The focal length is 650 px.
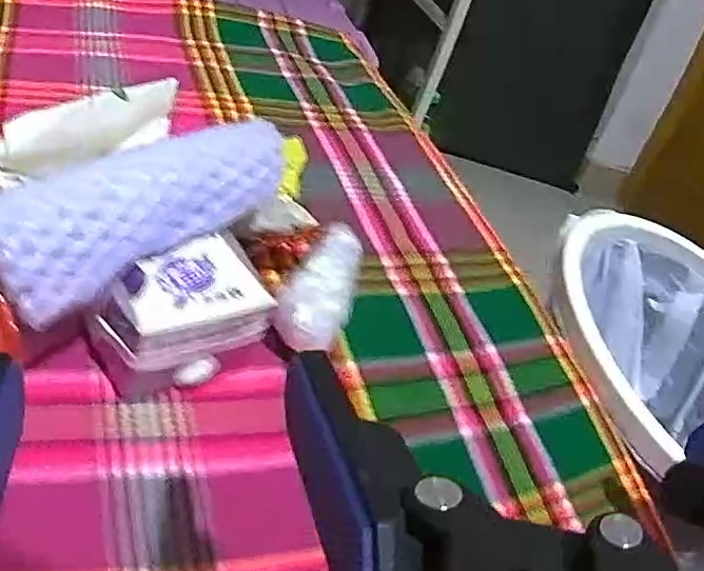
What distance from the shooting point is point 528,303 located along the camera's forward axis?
0.330 metres

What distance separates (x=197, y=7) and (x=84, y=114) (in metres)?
0.242

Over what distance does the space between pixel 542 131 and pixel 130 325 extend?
153.5 cm

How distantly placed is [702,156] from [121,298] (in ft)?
5.513

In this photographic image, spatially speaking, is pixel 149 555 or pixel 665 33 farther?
pixel 665 33

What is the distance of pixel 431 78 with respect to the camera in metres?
1.091

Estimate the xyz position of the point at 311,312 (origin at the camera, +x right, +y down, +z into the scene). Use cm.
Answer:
(-1.5, 1.0, 23.5)

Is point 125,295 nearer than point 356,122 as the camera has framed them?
Yes

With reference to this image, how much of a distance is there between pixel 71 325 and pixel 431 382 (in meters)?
0.144

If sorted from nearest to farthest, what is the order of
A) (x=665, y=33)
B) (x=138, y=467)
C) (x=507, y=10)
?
(x=138, y=467) → (x=507, y=10) → (x=665, y=33)

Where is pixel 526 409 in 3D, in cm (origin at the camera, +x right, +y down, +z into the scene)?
(7.9, 5.4, 27.6)

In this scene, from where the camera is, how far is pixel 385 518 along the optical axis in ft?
0.271

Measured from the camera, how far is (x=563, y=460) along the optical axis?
26.3 centimetres

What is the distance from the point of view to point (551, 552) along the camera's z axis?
0.273 feet

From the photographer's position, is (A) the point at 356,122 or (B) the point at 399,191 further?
(A) the point at 356,122

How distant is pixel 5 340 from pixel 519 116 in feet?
4.969

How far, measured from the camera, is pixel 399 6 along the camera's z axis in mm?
1227

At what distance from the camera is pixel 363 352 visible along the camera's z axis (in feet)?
0.867

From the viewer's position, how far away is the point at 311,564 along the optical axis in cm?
19.0

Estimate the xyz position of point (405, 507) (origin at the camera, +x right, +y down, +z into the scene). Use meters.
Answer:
(0.009, 0.030, 0.085)

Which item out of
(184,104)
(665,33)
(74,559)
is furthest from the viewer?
(665,33)

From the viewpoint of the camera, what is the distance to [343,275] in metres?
0.257

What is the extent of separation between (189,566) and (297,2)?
3.519ft
